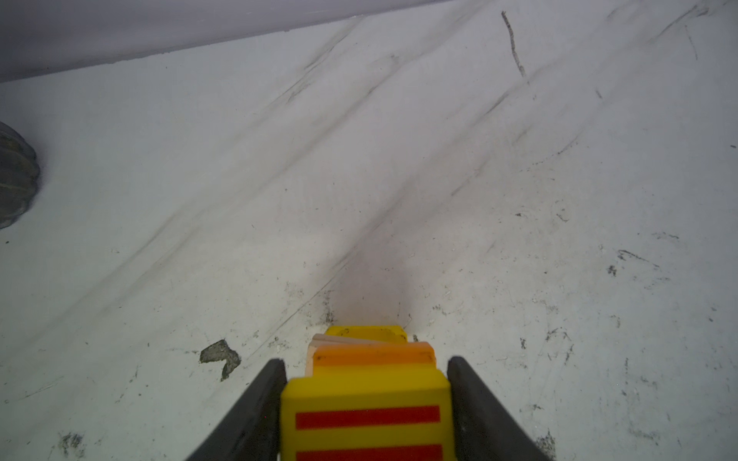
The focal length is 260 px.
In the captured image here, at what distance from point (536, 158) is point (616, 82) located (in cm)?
11.1

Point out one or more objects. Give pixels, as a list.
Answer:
- yellow striped block (367, 415)

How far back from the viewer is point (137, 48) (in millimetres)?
259

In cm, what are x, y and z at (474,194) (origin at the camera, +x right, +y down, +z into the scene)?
(9.6, -2.3, 22.7)

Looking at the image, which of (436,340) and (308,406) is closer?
(308,406)

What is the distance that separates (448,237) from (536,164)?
0.103 meters

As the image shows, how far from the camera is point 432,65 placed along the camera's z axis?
250mm

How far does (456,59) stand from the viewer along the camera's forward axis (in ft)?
0.824

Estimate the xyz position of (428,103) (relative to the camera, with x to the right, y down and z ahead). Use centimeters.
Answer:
(6.0, -10.5, 24.3)

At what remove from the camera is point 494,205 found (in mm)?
225

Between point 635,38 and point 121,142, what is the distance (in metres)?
0.500

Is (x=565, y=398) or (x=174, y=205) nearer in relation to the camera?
(x=565, y=398)

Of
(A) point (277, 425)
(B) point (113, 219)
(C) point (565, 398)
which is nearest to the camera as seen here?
(A) point (277, 425)

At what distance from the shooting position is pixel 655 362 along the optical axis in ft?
0.659

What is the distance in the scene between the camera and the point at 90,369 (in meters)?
0.203

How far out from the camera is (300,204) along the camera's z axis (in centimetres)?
22.6

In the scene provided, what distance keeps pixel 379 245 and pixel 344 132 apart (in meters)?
0.102

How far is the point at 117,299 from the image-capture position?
21.3cm
